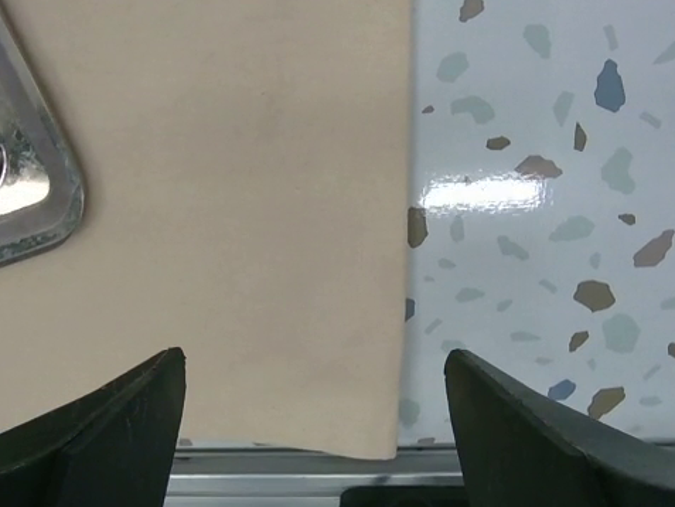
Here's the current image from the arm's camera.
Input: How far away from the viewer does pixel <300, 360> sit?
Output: 29.7 cm
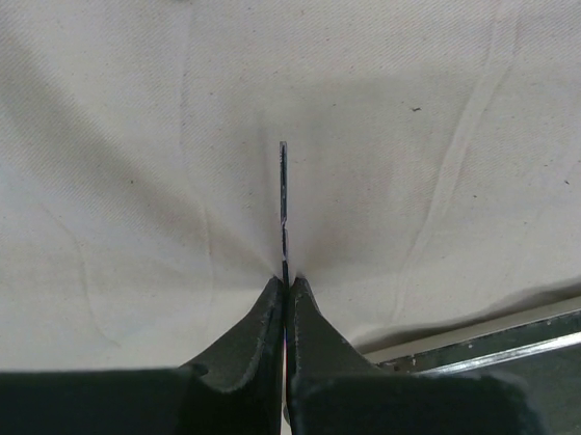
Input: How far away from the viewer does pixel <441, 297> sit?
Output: 16.6 cm
